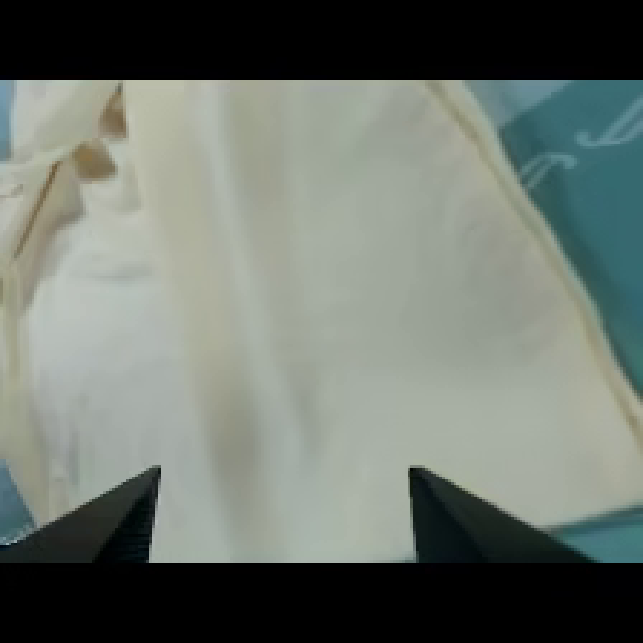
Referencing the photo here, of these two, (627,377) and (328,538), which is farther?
(328,538)

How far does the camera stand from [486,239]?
222 millimetres

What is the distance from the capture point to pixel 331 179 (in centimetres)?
26.6

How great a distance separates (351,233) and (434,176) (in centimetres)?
4.5

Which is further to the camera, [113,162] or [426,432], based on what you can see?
[113,162]

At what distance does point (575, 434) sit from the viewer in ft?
0.708

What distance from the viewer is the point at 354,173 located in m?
0.257

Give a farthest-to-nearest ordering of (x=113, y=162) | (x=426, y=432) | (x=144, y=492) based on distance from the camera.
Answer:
1. (x=113, y=162)
2. (x=426, y=432)
3. (x=144, y=492)

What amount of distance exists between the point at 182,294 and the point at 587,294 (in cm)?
22.3

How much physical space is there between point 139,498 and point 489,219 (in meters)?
0.143

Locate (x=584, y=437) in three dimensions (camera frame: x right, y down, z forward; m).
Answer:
(0.099, 0.026, 0.214)

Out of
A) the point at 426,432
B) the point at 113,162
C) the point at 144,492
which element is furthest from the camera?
the point at 113,162

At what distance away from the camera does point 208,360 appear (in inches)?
14.24

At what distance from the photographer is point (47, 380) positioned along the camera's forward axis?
538 millimetres

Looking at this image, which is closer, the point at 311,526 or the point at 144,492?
the point at 144,492

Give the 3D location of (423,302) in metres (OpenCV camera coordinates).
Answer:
(0.054, -0.021, 0.248)

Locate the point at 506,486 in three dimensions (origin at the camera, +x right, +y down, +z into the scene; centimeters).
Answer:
(8.3, 4.7, 24.1)

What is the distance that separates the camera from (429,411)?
25.9cm

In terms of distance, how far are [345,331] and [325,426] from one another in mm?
50

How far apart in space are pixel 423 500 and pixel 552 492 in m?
0.071

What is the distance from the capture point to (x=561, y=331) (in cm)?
21.1

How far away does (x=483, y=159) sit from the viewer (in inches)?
8.48

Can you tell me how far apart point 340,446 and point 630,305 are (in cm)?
14.5
